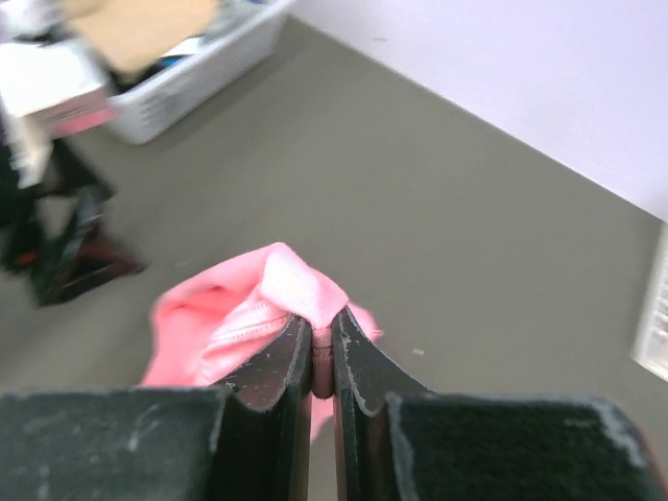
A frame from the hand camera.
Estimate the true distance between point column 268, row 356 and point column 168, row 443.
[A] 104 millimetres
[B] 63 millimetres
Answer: B
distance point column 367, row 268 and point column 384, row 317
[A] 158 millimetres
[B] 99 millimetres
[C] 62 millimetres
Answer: C
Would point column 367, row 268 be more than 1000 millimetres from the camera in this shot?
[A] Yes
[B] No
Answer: B
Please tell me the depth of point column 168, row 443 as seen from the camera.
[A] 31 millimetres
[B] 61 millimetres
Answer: A
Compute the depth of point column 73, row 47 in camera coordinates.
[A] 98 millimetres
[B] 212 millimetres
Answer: B
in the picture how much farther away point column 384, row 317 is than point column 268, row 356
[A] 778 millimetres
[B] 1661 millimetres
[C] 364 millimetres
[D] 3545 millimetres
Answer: C
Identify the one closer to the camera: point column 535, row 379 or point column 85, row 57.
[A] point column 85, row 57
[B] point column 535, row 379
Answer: A
